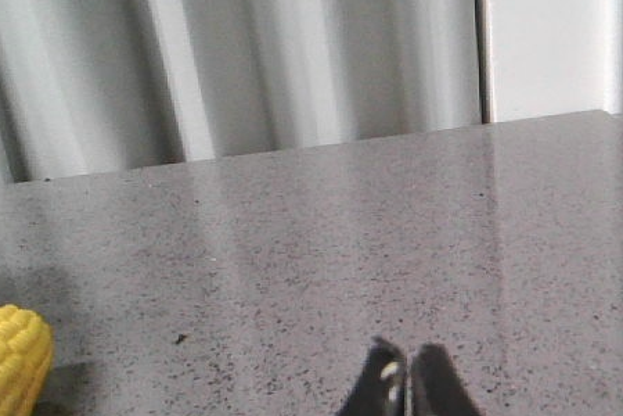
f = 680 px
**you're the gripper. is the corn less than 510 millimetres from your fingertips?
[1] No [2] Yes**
[2] Yes

